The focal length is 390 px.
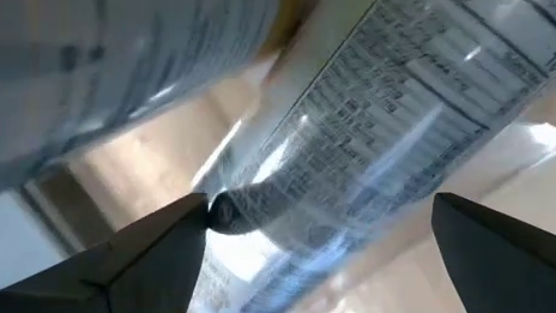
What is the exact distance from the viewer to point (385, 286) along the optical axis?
0.549 feet

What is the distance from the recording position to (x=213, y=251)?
109 millimetres

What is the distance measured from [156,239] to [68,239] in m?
0.17

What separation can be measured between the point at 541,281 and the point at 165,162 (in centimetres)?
14.6

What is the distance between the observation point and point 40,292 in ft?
0.19

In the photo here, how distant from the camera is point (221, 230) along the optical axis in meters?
0.11

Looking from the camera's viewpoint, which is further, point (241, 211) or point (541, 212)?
point (541, 212)

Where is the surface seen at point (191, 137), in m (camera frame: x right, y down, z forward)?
(-0.036, -0.008, 0.165)

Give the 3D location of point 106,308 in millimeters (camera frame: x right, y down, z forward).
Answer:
(-26, 23, 60)

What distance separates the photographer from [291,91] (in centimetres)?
9.1

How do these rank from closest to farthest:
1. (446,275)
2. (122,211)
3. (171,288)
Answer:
(171,288) → (446,275) → (122,211)

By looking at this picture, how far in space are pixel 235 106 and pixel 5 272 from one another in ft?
0.65

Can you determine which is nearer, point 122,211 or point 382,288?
point 382,288

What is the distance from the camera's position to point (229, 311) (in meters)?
0.11

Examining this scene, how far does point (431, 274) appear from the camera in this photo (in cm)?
15.8

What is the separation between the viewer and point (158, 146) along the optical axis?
172 millimetres

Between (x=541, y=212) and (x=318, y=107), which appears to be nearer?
(x=318, y=107)

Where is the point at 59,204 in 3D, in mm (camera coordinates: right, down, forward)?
(-113, 25, 204)

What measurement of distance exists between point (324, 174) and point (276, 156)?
1.3 cm

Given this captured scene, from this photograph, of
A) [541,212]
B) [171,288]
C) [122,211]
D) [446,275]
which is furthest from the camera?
[122,211]

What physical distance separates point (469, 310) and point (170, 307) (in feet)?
0.22

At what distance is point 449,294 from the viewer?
160 mm

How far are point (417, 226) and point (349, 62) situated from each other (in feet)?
0.30
